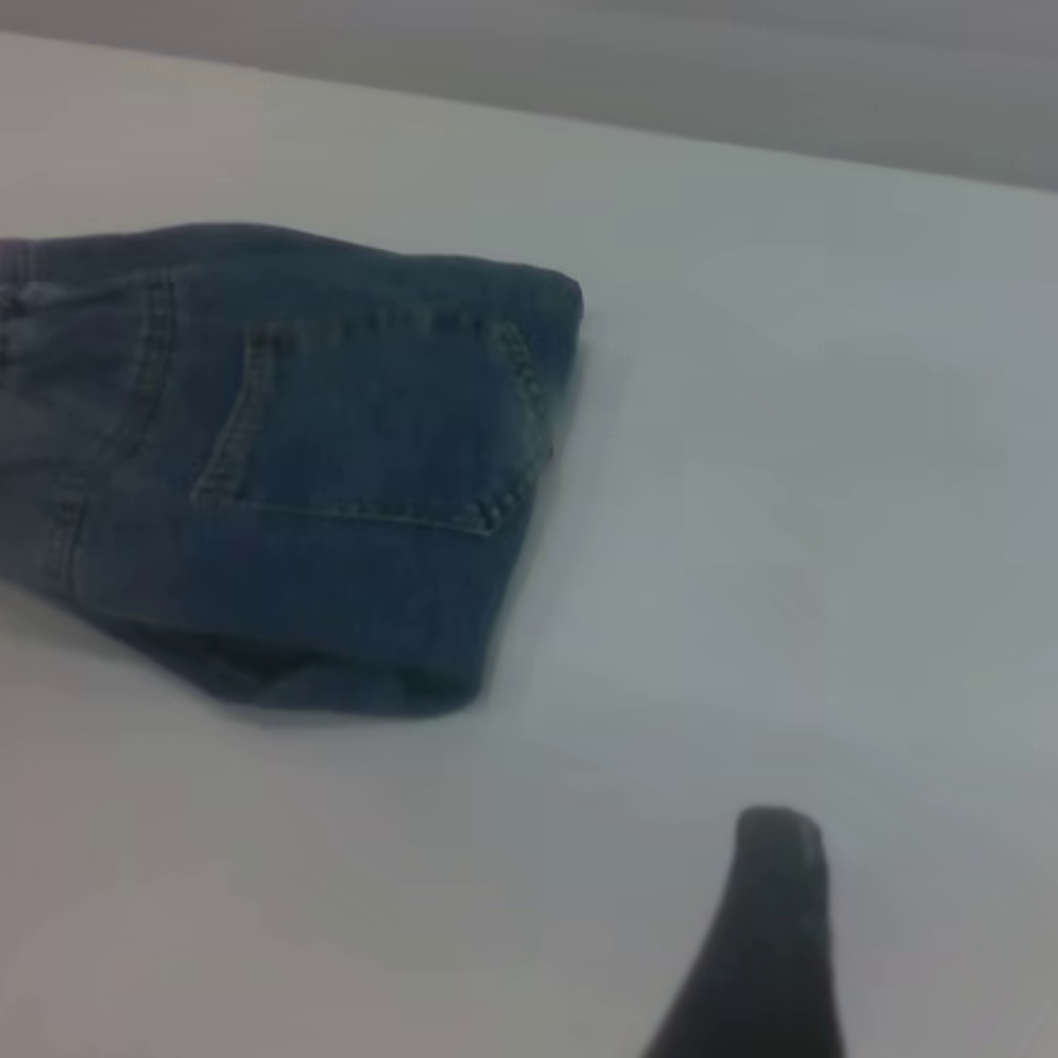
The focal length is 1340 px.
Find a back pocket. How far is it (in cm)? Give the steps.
Pixel: (406, 413)
Opposite edges: (236, 397), (547, 431)
Apparent span = √((547 - 236)² + (431 - 397)²) = 313 px
Actual span ≈ 12.3 cm
Distance = focal length × actual span / apparent span = 1340 × 12.3 / 313 = 52.7 cm
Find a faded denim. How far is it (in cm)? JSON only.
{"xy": [265, 441], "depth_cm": 51.1}
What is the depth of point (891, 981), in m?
0.435
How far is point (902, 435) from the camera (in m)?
0.600
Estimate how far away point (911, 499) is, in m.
0.574
